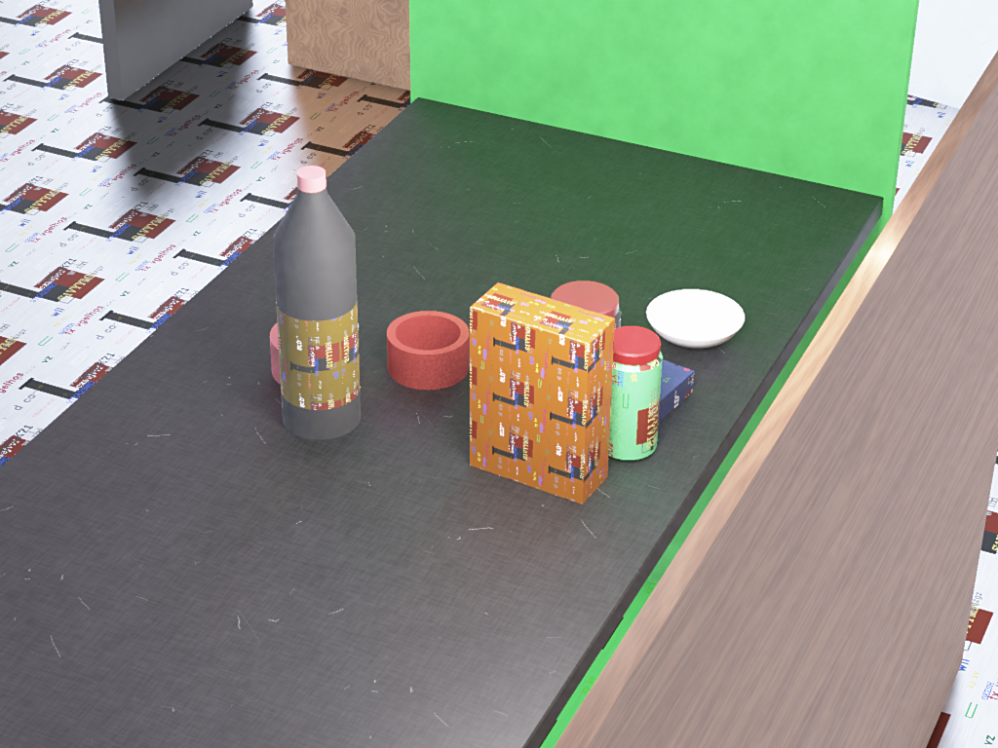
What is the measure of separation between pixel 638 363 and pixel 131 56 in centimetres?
276.5

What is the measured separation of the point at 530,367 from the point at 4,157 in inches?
102.88

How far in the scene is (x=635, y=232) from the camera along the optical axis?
2.78 metres

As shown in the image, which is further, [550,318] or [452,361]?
[452,361]

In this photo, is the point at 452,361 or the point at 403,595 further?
the point at 452,361

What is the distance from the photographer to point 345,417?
238.0 centimetres

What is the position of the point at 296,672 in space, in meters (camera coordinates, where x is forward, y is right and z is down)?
(2.058, -0.194, 0.286)

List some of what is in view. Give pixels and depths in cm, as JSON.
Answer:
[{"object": "jar", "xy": [634, 393], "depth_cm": 229.9}]

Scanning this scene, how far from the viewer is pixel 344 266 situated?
2.28 m

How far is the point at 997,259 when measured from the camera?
2.58 metres

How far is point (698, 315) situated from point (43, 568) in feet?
2.82

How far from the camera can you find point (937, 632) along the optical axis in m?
2.89

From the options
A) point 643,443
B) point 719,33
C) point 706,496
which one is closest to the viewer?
point 643,443

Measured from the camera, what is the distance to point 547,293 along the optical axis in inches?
104.34

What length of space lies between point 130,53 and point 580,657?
3003mm

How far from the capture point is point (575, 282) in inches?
96.54

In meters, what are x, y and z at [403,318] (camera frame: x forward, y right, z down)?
(2.506, -0.111, -0.064)

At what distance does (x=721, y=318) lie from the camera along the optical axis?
8.486 ft
